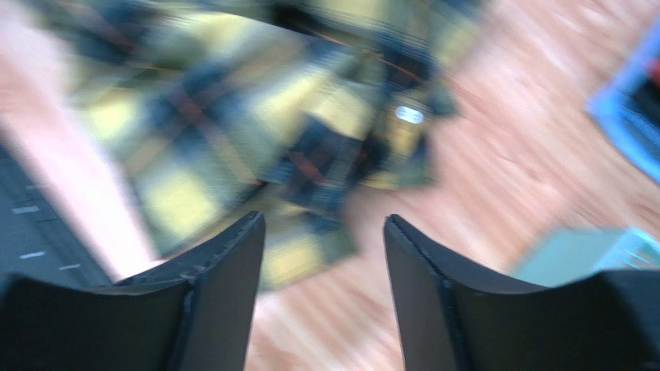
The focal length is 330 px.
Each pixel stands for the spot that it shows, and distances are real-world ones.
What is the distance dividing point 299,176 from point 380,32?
18.6 centimetres

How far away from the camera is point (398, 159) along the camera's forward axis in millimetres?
306

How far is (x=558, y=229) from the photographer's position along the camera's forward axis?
0.31m

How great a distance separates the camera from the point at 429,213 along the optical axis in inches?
12.44

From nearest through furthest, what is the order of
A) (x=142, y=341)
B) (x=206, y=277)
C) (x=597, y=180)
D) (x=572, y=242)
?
1. (x=142, y=341)
2. (x=206, y=277)
3. (x=572, y=242)
4. (x=597, y=180)

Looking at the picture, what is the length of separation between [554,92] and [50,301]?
409 millimetres

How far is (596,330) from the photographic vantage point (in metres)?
0.04

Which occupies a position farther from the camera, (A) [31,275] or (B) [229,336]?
(A) [31,275]

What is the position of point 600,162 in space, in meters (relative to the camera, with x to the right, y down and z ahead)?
(0.269, -0.021, 0.322)

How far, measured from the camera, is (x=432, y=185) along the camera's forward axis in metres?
0.32

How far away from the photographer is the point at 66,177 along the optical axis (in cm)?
32.1

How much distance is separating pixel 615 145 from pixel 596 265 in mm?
167

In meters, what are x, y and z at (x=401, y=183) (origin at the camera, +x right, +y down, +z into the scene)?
(0.070, -0.001, 0.307)

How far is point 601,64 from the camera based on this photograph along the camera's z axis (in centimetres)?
33.7

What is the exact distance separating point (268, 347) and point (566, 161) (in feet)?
1.10

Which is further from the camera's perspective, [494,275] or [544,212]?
[544,212]

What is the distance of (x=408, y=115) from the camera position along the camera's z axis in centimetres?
30.8
